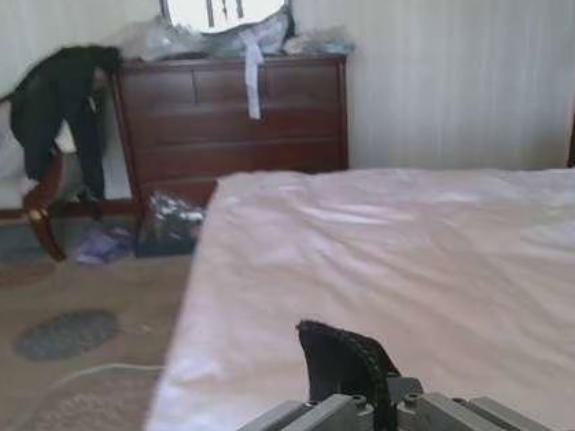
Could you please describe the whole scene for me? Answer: This is a bedroom with a large bed covered in a pale pinkish sheet and a dark reddish-brown chest of drawers against a light wall. Plastic-looking bags and other items sit on top of the drawers, and dark clothing hangs over a wooden chair to the left. Part of a gripper is visible at the bottom, along with a patterned brownish floor covering on the left.
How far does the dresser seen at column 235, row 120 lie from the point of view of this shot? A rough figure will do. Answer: 2.9 m
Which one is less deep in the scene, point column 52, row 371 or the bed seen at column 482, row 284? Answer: the bed seen at column 482, row 284
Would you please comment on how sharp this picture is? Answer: The picture is rather soft and blurry, so fine details are hard to make out.
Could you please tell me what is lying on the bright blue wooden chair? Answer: The chair is brown; dark clothing is draped over it.
